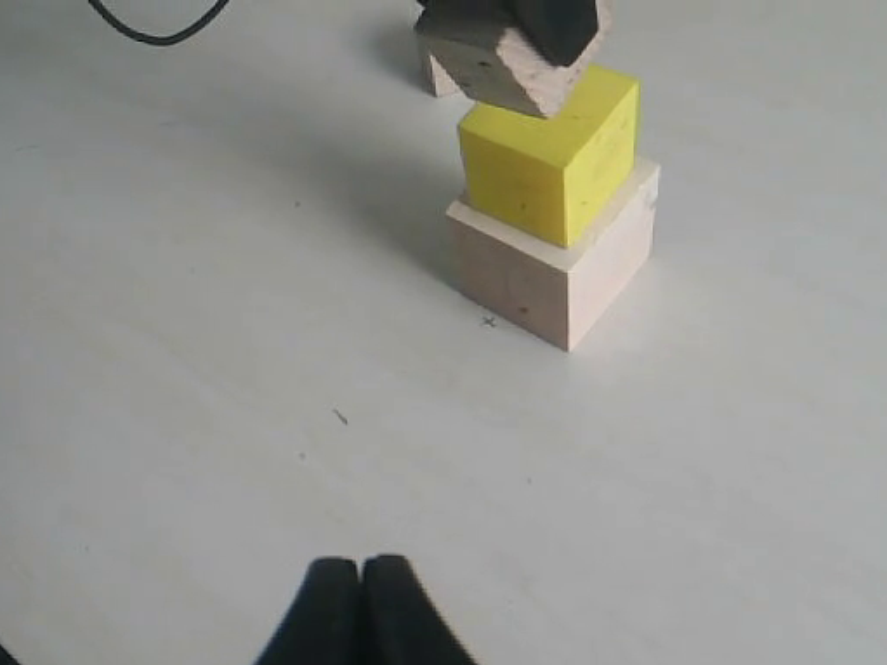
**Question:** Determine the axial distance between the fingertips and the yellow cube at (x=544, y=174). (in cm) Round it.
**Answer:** 30 cm.

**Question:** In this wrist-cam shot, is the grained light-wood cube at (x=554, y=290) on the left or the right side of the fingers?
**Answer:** I'm going with right.

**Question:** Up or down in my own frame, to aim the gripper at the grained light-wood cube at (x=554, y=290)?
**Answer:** Move the gripper down.

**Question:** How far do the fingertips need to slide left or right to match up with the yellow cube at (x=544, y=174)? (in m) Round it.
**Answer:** 0.09 m right, approximately.

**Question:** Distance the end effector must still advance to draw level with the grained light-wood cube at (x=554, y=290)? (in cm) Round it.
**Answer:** I'd say 33 cm.

